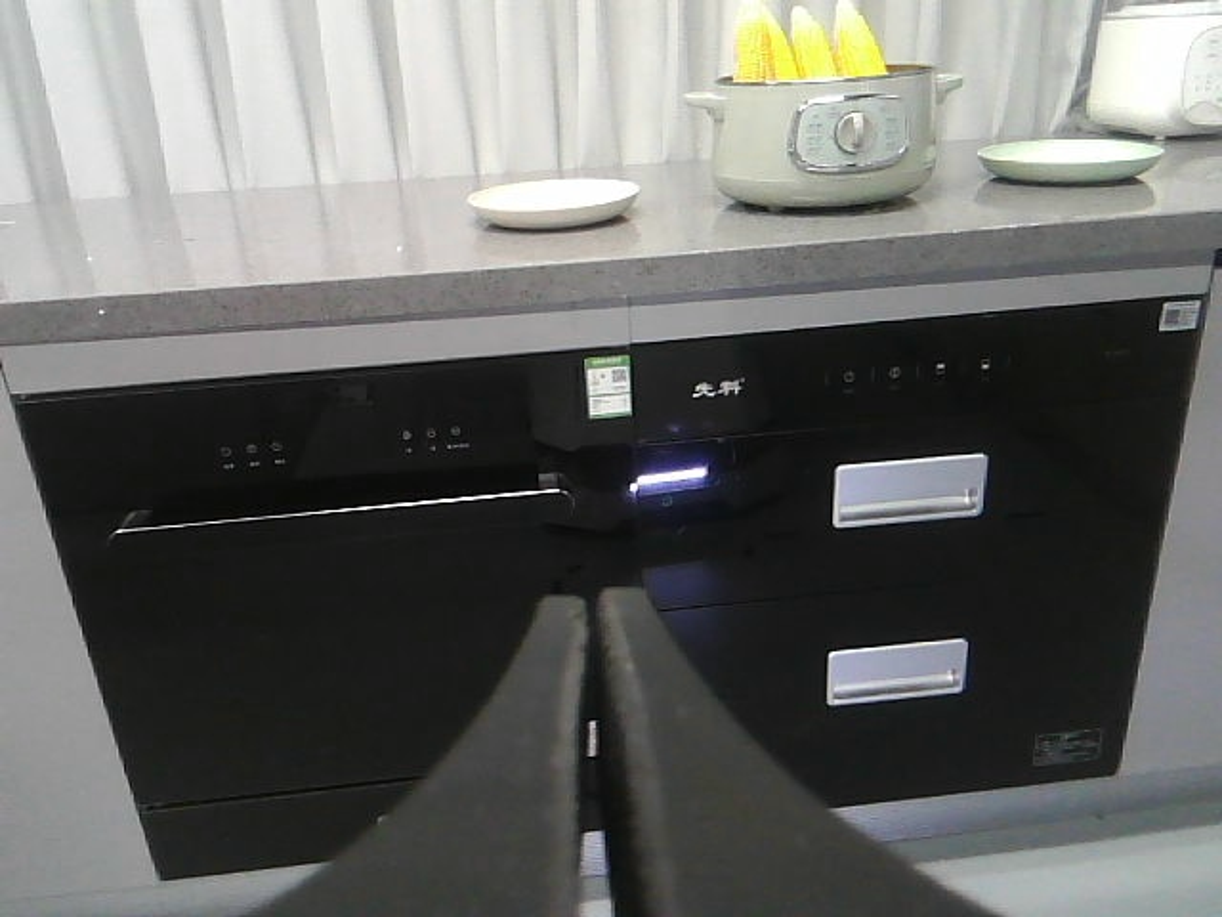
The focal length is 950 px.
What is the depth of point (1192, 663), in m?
1.144
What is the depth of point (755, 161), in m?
1.004
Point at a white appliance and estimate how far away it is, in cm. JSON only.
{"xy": [1156, 81], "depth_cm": 131.7}
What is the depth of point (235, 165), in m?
1.463
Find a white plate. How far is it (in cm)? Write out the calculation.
Position in the image: (566, 209)
Opposite edges: (476, 208), (633, 199)
Apparent size = sqrt((633 - 476)^2 + (208 - 199)^2) = 157 px
Real size: about 17.0 cm
Depth = focal length * real size / apparent size = 950 * 17.0 / 157 = 102.9 cm
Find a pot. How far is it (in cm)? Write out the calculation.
Position in the image: (842, 142)
Opposite edges: (714, 146), (935, 131)
Apparent size = sqrt((935 - 714)^2 + (146 - 131)^2) = 222 px
Real size: about 23.0 cm
Depth = focal length * real size / apparent size = 950 * 23.0 / 222 = 98.4 cm
